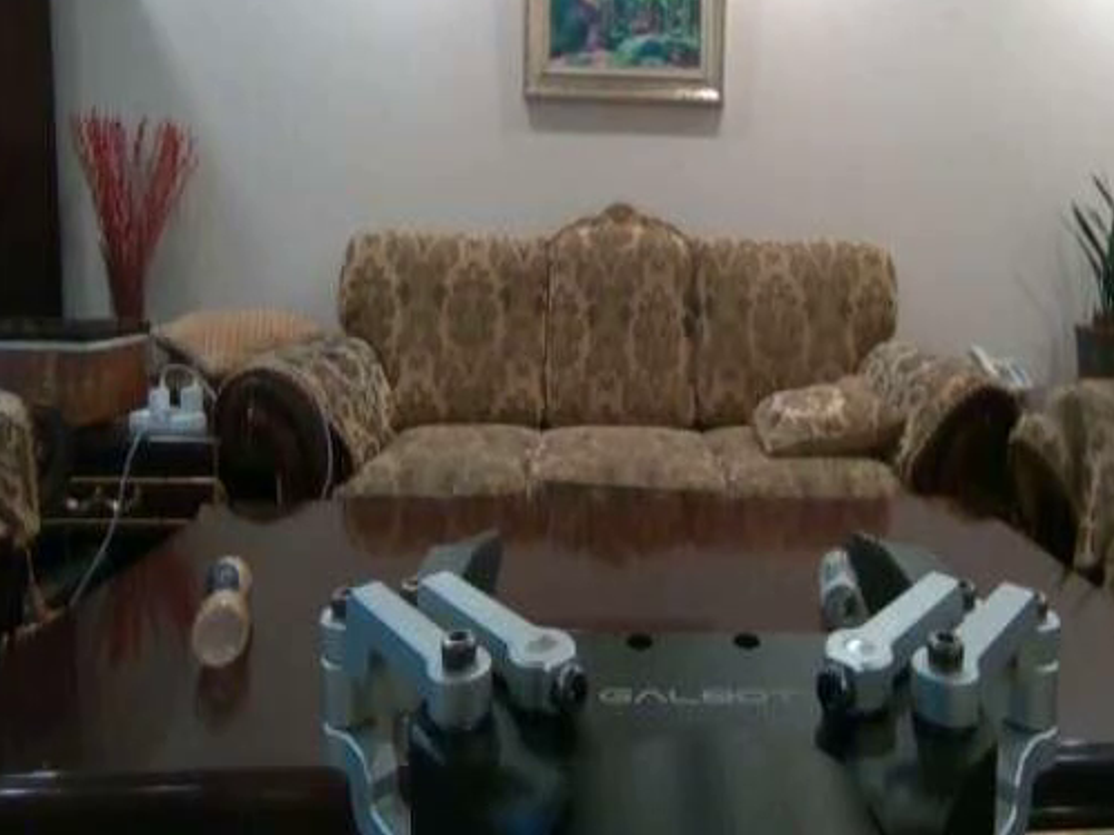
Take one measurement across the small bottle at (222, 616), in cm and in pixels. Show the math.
Real size ≈ 14.9 cm
Edges: (222, 557), (222, 666)
Size in the image = 666 − 557 = 109 px
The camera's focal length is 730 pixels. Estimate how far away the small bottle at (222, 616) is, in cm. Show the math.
Depth = focal length × real size / size in the image = 730 × 14.9 / 109 = 99.8 cm
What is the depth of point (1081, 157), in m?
3.004
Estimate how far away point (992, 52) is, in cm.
295.9
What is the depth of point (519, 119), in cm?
285.5
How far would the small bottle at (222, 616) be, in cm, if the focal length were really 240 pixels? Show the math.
Depth = focal length × real size / size in the image = 240 × 14.9 / 109 = 32.8 cm
